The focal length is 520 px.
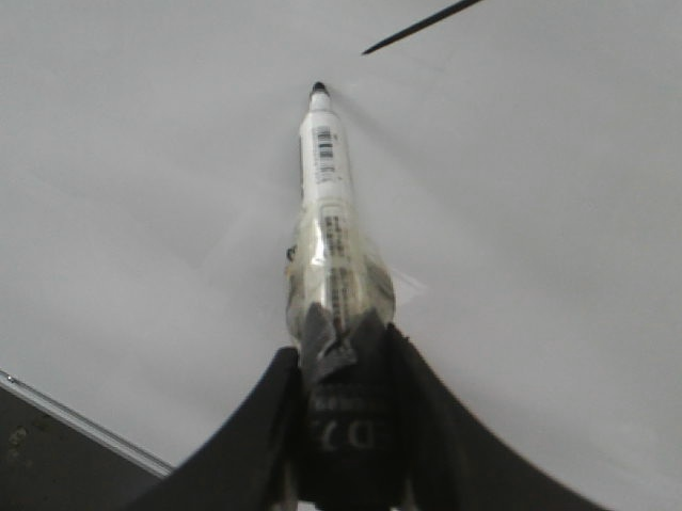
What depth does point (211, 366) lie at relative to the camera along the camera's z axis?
11.11 inches

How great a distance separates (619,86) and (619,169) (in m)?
0.025

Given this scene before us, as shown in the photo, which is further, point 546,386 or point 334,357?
point 546,386

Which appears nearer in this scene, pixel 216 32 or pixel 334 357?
pixel 334 357

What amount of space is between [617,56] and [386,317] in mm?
100

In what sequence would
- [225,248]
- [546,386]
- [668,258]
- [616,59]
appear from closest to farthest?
[616,59] < [668,258] < [546,386] < [225,248]

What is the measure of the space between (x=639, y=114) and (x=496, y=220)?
0.173ft

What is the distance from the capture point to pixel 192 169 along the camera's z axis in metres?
0.219

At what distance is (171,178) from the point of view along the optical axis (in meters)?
0.226

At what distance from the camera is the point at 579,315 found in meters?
0.190

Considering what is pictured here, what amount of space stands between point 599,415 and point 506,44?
0.478 ft

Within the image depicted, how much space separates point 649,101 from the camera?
0.150m

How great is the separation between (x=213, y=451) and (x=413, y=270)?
140 mm

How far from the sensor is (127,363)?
30.9cm

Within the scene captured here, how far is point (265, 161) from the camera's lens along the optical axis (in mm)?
205

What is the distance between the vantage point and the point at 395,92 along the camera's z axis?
173 mm

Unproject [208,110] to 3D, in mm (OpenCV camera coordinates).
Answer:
(-51, -56, 202)

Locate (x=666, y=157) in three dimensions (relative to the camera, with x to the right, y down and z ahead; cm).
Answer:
(9.5, -2.9, 15.5)

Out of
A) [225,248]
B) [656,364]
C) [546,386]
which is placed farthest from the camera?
[225,248]

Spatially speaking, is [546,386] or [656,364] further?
[546,386]

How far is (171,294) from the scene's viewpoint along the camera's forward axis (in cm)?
26.4

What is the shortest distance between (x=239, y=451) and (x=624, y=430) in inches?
7.34

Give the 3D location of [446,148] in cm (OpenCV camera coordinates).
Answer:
(3.6, -3.6, 17.7)
